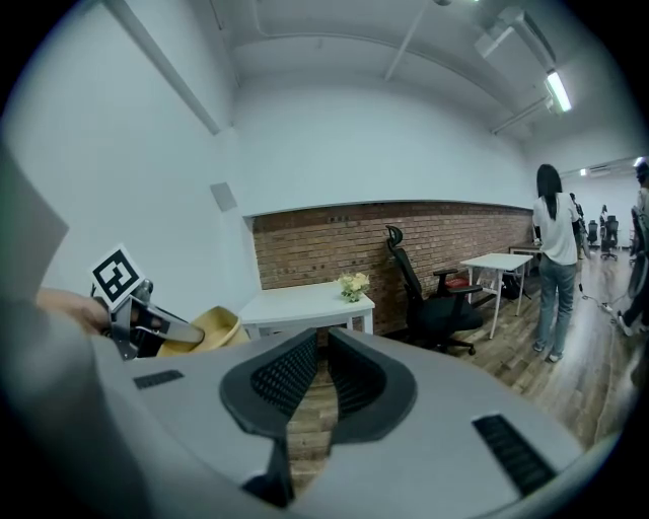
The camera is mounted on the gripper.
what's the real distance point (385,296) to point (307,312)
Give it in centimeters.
95.5
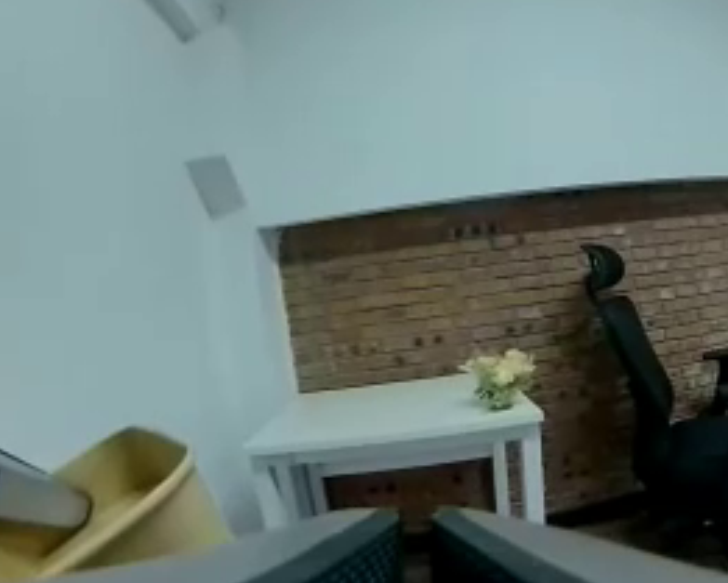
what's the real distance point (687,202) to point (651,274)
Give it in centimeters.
37.7
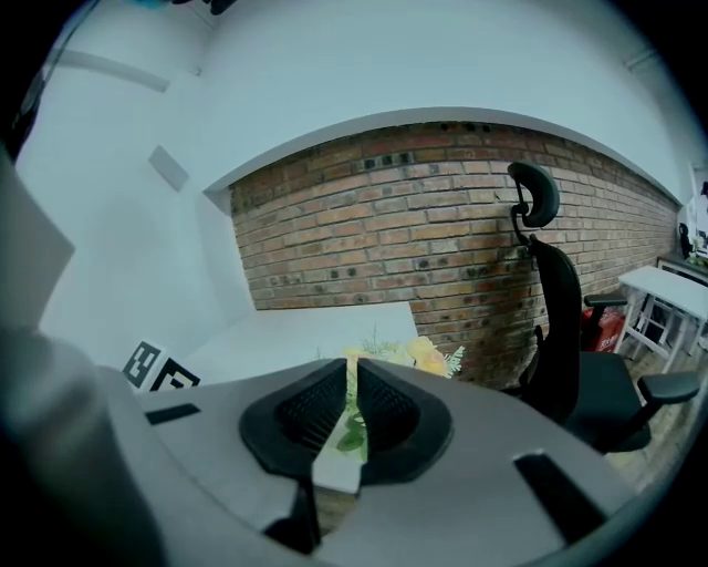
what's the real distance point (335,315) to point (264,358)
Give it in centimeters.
31.2
